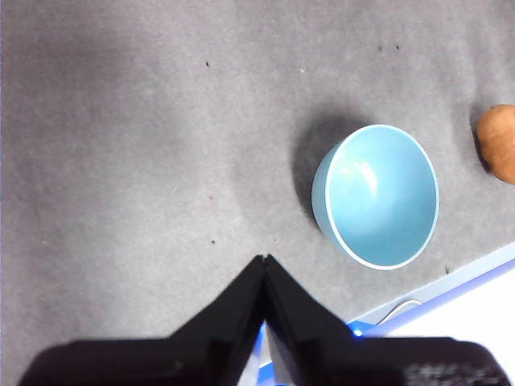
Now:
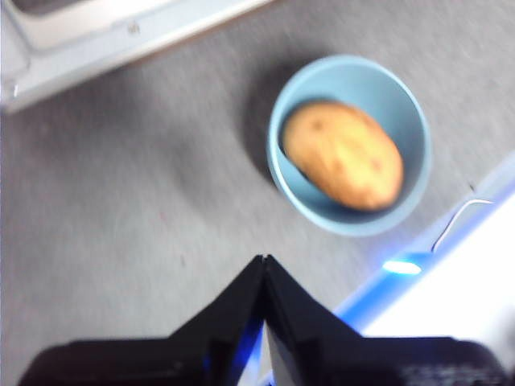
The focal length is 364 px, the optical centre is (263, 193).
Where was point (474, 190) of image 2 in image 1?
[447, 274]
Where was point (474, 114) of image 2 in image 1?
[464, 213]
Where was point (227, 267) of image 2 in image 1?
[243, 262]
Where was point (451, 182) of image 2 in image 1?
[433, 261]
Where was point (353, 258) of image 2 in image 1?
[343, 294]
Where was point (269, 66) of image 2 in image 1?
[329, 113]
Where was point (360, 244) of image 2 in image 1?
[351, 284]
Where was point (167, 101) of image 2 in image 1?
[245, 108]
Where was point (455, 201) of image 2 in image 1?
[431, 277]
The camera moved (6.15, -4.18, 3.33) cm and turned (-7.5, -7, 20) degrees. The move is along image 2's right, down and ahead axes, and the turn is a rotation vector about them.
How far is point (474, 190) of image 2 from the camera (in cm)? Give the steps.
Same point in image 1: (447, 274)
Lens distortion: small
Without the rotation = (447, 274) rotated by (7.5, 7, -20) degrees = (514, 150)
Disparity in x = 514 - 474 = 40 px
Pixels from centre = 514 - 263 = 251 px
Depth = (focal length * move right - pixels from centre * move ahead) / disparity = (364 * 6.15 - 251 * 3.33) / 40 = (2238.6 - 835.83) / 40 = 1402.77 / 40 = 35.1 cm
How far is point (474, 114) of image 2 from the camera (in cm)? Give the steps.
Same point in image 1: (464, 213)
Lens distortion: small
Without the rotation = (464, 213) rotated by (7.5, 7, -20) degrees = (515, 81)
Disparity in x = 515 - 474 = 41 px
Pixels from centre = 515 - 263 = 252 px
Depth = (focal length * move right - pixels from centre * move ahead) / disparity = (364 * 6.15 - 252 * 3.33) / 41 = (2238.6 - 839.16) / 41 = 1399.44 / 41 = 34.1 cm
